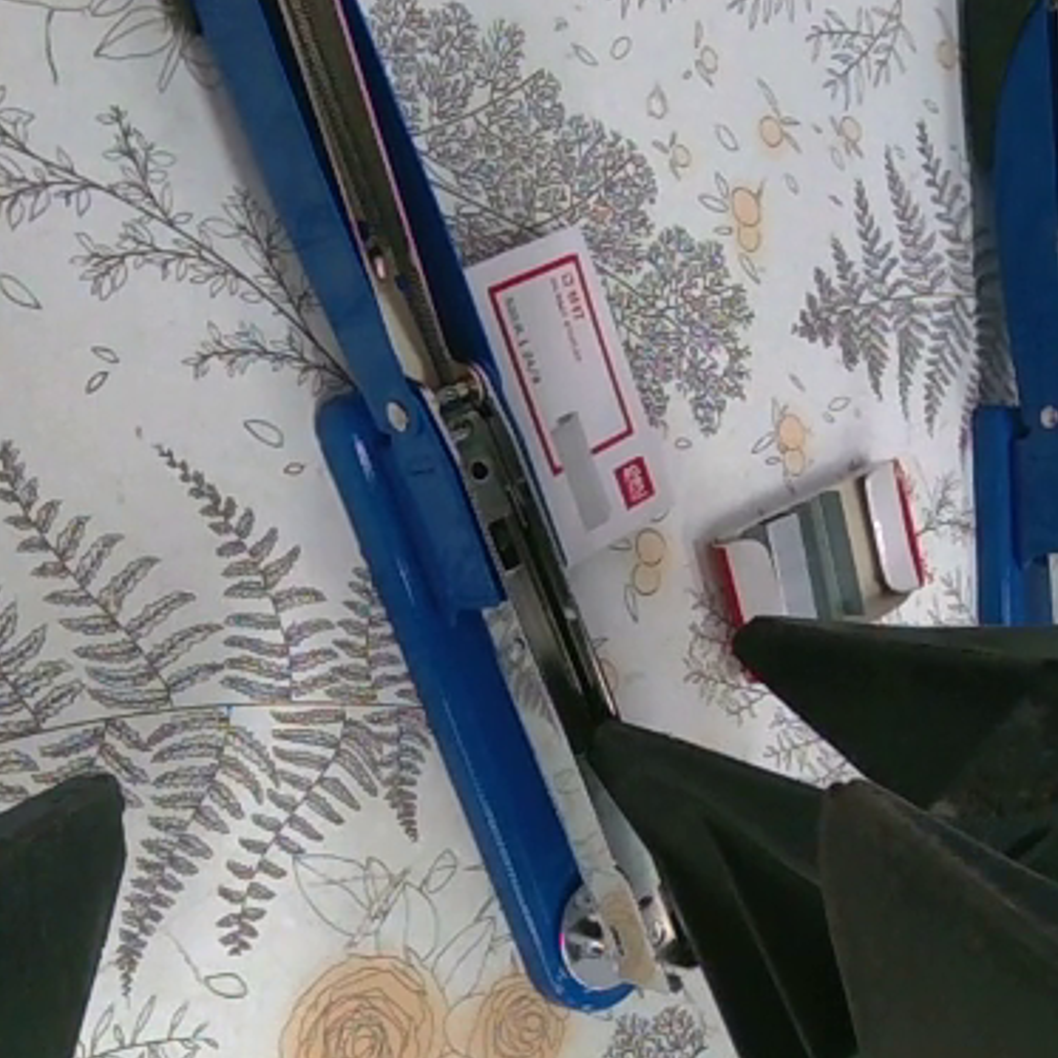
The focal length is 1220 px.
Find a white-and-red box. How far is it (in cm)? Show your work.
Location: (565, 384)
Opposite edges: (520, 247), (626, 534)
Size in pixels = √((626 − 520)² + (534 − 247)²) = 306 px
True size ≈ 6.7 cm
Depth = focal length × true size / size in pixels = 1220 × 6.7 / 306 = 26.7 cm
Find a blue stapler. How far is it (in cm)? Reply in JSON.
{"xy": [390, 415], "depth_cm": 23.4}
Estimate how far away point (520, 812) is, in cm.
26.4
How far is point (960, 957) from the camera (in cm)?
10.7
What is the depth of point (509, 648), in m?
0.247
